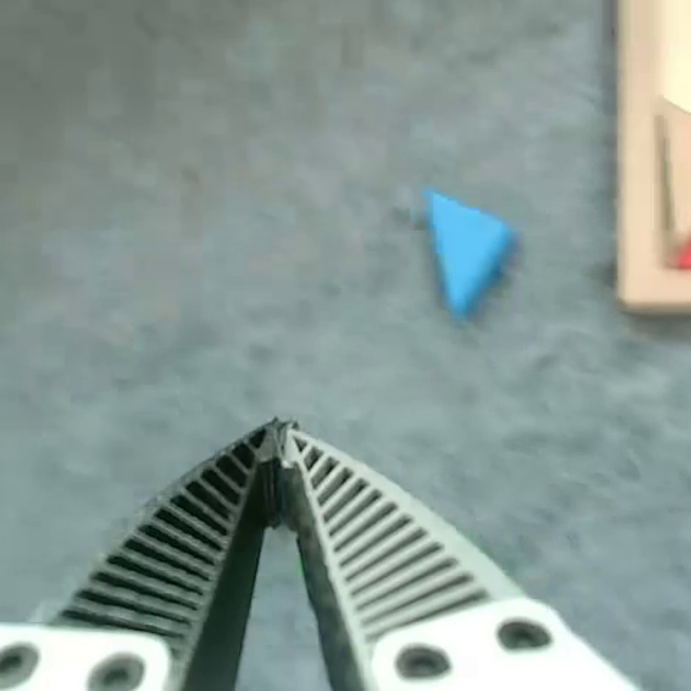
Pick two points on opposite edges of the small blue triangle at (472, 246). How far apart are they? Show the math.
Actual size ≈ 2.4 cm
Endpoints: (436, 255), (514, 236)
Size in the image = √((514 − 436)² + (255 − 236)²) = 80 px
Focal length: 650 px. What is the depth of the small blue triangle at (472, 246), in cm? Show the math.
Depth = focal length × actual size / size in the image = 650 × 2.4 / 80 = 19.5 cm
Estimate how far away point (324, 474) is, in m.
0.112
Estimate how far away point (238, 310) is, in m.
0.251
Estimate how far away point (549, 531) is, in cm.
17.8
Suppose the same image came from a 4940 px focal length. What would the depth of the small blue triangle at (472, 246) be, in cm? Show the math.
Depth = focal length × actual size / size in the image = 4940 × 2.4 / 80 = 148.2 cm
